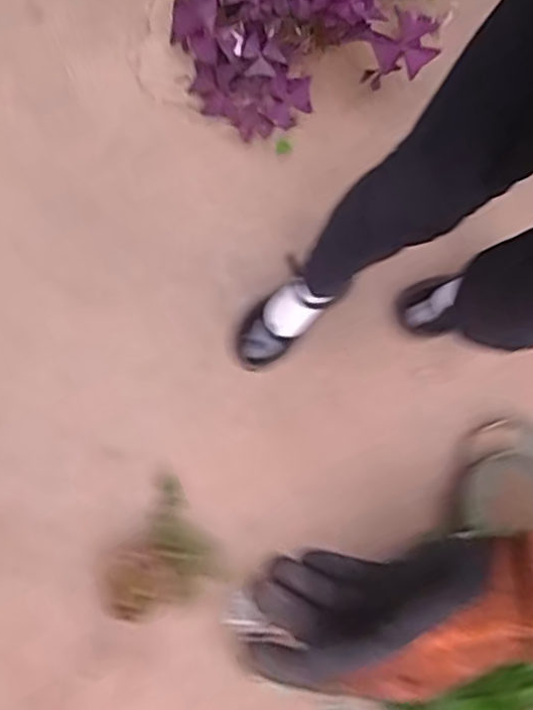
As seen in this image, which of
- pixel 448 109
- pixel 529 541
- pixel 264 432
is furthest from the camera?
pixel 264 432

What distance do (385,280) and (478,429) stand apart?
0.304 meters

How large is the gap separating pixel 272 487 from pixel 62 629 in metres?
0.395

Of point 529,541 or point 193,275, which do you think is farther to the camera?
point 193,275

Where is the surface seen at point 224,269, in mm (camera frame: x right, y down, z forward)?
(-77, -157, 1255)

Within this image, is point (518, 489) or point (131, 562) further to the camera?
point (518, 489)

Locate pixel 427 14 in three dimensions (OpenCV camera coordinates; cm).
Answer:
(31.5, -66.5, 132.0)

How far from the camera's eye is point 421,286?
1251 millimetres

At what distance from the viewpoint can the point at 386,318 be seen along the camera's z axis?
4.223 ft

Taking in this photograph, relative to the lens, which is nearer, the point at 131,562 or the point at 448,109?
the point at 448,109

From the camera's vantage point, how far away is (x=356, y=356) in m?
1.275

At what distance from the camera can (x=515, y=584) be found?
0.385 metres

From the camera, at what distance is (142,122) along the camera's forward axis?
1.267 metres

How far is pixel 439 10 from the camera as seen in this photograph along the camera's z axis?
132.4cm

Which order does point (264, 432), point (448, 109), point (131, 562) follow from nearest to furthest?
point (448, 109), point (131, 562), point (264, 432)

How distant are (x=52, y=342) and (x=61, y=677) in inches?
20.44

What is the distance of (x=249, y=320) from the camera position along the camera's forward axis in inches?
47.55

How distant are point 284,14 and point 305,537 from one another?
87.3cm

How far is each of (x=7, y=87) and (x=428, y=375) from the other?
93.3 cm

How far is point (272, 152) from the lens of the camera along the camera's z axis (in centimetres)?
126.3

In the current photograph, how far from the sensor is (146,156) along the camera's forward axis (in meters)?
1.261

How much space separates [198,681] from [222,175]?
0.843m

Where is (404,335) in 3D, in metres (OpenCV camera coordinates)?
(0.246, -0.039, 1.283)
